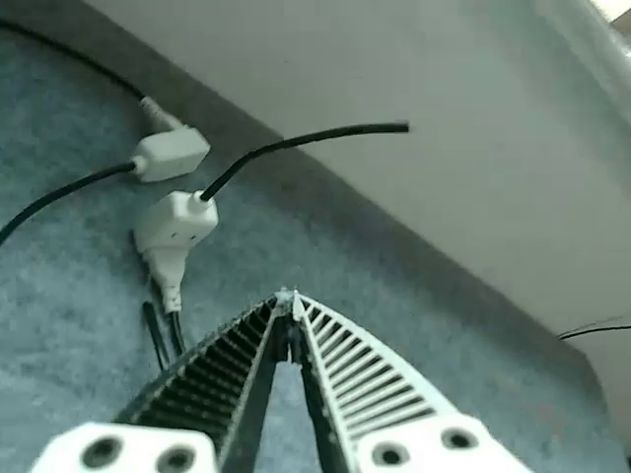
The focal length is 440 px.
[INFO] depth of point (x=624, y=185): 19.5 in
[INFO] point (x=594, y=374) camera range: 28.5 in
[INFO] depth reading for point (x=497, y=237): 21.8 in
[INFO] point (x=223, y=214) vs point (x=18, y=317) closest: point (x=18, y=317)
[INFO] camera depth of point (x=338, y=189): 19.3 in
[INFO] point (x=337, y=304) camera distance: 15.2 in
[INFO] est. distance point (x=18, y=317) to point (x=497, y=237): 19.8 in
